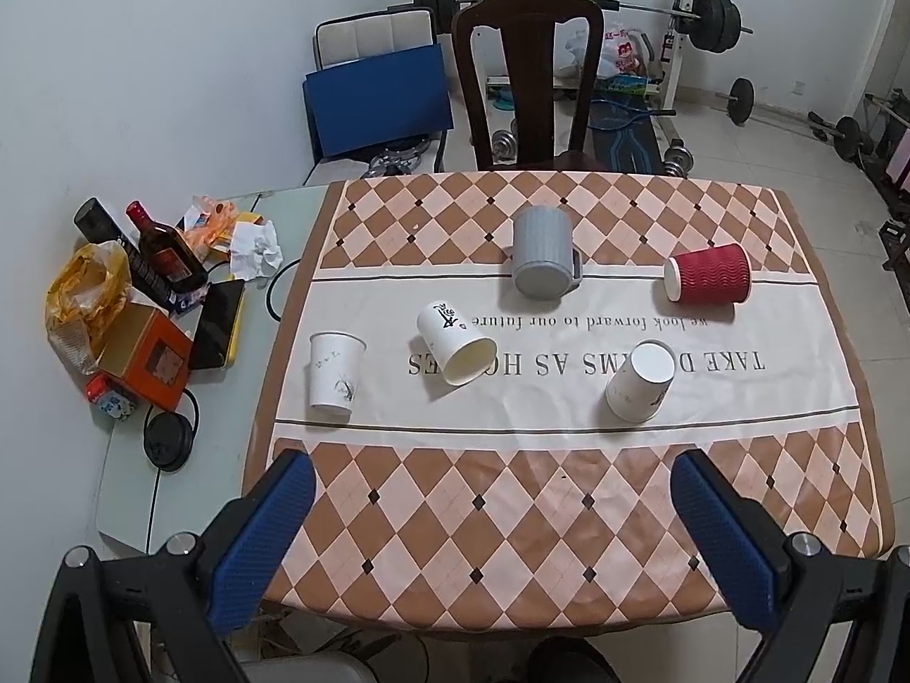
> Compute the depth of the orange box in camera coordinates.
0.484 m.
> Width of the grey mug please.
0.086 m.
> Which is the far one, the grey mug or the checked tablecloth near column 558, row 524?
The grey mug.
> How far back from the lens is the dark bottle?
0.575 m.
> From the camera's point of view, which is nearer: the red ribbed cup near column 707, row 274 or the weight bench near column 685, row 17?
The red ribbed cup.
